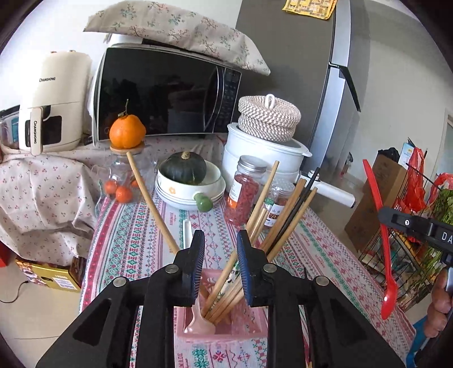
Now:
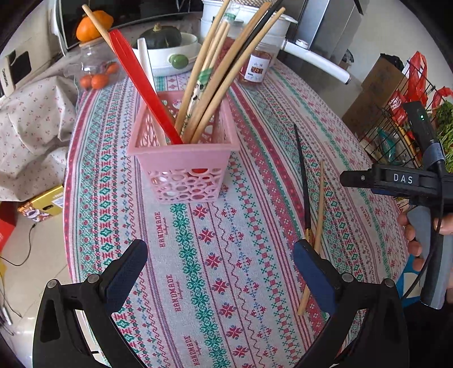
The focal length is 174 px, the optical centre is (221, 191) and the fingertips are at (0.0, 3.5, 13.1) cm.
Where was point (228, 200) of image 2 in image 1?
[244, 347]
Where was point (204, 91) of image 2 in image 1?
[238, 277]
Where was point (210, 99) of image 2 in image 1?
[242, 285]
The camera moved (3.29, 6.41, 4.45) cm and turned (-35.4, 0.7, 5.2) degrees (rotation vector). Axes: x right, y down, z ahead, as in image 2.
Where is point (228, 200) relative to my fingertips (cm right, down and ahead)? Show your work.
Match in image 1: (244, 347)
Lens distortion: too large to triangulate
Depth by eye ≈ 20.7 cm
Right of the camera = (x - centre x) * depth / focal length = (228 - 221) * 20.7 / 174 = 0.8 cm
Down from the camera = (y - centre y) * depth / focal length = (200 - 191) * 20.7 / 174 = 1.1 cm
Offset = (right, down, depth) - fingertips = (0.8, 1.1, 20.7) - (0.0, 3.5, 13.1) = (0.8, -2.4, 7.6) cm
Would closing now pinch that exact spot? no
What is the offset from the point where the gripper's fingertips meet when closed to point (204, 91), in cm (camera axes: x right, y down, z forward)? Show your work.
Match in image 1: (238, 277)
Lens distortion: too large to triangulate
Depth by eye ≈ 13.4 cm
Right of the camera ≈ -1.5 cm
Down from the camera ≈ -8.7 cm
Offset = (right, down, depth) - fingertips = (-1.5, -8.7, 13.4) - (0.0, 3.5, 13.1) = (-1.5, -12.2, 0.3) cm
Would closing now pinch that exact spot? no
